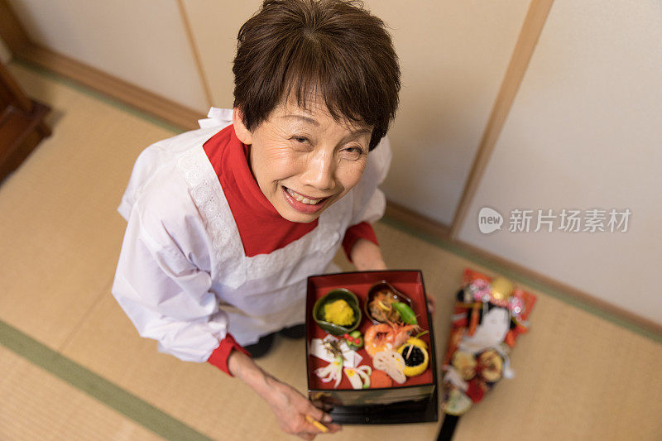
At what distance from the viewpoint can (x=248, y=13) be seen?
142 centimetres

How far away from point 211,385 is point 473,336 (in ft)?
2.77

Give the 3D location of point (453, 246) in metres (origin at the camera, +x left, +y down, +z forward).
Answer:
(-0.44, 0.10, 1.92)

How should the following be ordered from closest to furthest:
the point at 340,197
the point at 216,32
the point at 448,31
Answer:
the point at 340,197
the point at 448,31
the point at 216,32

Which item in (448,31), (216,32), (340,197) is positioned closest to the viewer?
(340,197)

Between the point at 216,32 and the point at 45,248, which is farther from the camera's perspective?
the point at 45,248

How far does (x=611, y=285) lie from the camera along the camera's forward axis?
5.58 ft

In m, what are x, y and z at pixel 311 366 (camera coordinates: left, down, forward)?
(0.04, 0.28, 1.02)

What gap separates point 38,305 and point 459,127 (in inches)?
58.3

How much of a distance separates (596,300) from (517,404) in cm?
45

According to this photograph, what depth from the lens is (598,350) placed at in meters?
1.74

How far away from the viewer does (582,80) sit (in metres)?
1.14

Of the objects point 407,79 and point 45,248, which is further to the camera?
point 45,248

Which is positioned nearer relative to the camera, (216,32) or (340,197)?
(340,197)

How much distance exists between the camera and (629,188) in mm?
1333

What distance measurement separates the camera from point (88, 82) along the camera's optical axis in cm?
220

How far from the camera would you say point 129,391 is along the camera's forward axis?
1672mm

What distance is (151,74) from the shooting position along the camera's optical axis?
6.57ft

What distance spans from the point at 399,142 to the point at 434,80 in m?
0.32

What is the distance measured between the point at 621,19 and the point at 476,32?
0.95 ft

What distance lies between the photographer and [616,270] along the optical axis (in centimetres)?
163

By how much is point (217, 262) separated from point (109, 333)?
92 cm

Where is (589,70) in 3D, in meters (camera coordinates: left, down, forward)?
(-0.54, -0.31, 1.11)
